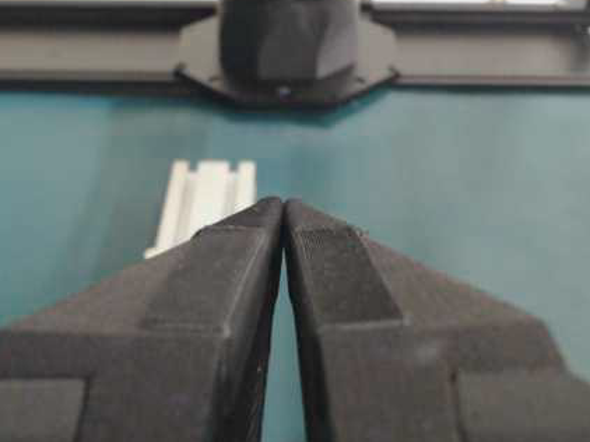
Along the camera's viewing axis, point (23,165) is 67.3 cm out.
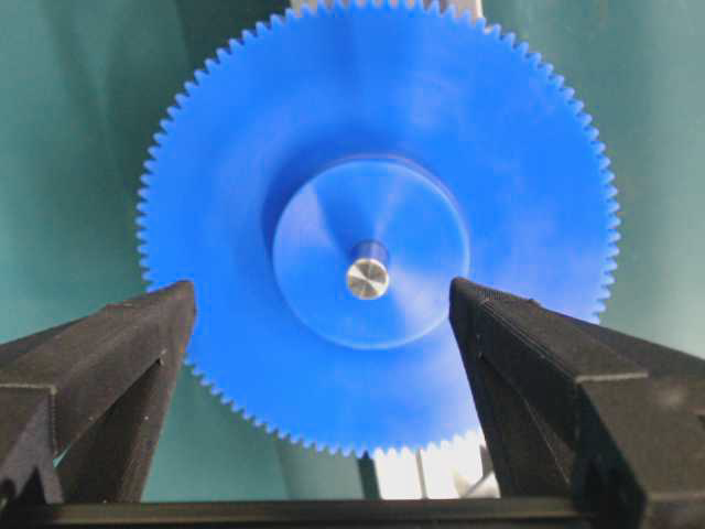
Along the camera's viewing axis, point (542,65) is 20.3 cm out.
